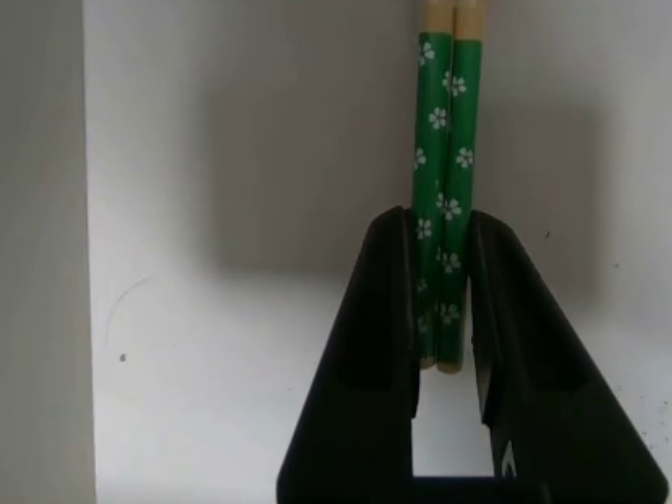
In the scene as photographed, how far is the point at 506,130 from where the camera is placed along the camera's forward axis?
131mm

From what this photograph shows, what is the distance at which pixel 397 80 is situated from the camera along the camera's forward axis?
0.435ft

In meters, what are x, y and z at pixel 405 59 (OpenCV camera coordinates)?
(0.018, -0.048, 0.131)

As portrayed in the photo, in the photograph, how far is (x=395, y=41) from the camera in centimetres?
13.0

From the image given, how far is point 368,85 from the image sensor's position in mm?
133

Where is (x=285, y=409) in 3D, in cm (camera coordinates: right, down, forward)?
(-1.3, 4.4, 15.1)

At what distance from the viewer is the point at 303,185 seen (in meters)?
0.141

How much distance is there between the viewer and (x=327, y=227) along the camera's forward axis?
14.4cm

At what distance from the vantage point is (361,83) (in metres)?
0.133

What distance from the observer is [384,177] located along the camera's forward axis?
0.139 metres

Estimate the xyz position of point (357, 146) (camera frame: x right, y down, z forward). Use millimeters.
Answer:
(6, -27, 137)

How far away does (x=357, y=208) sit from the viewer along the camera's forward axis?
0.467ft
